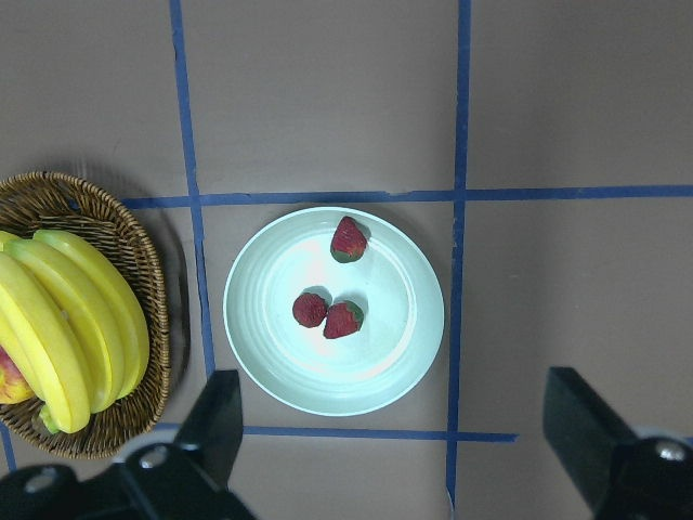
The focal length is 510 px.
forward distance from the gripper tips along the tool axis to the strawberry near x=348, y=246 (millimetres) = 265
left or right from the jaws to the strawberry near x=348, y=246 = left
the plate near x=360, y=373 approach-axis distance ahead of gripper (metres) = 0.295
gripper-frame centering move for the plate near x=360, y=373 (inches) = left: 0.5 / down: 5.2
